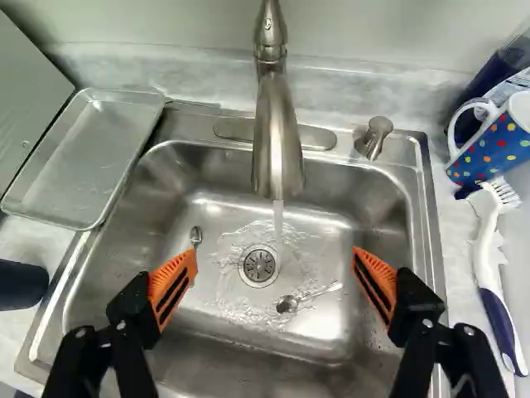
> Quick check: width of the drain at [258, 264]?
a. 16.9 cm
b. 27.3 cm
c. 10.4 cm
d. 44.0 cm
c. 10.4 cm
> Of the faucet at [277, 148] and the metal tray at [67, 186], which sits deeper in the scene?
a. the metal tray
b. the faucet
a. the metal tray
